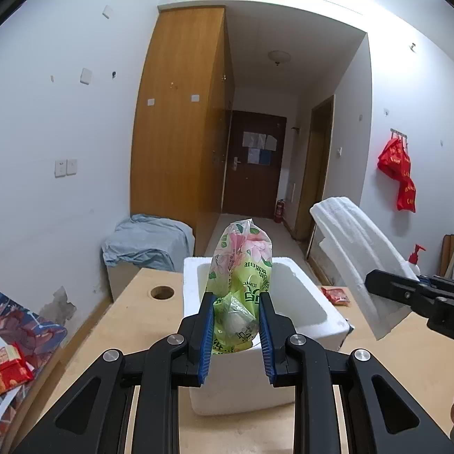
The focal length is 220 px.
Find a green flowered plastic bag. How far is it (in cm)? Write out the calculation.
Pixel: (241, 275)
Opposite edges: (207, 282), (260, 291)
Size in pixels = sqrt((260 - 207)**2 + (291 - 282)**2) = 54 px
Physical size ~ 3.1 cm
Distance = focal length * physical size / size in pixels = 220 * 3.1 / 54 = 12.6 cm
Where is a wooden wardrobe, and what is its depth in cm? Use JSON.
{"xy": [178, 115], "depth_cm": 137.2}
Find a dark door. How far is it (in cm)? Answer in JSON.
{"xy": [254, 161], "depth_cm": 383.8}
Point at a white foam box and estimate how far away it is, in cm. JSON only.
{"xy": [307, 307], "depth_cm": 26.0}
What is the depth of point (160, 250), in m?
1.259
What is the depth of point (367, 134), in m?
1.300
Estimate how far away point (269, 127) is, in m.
3.587
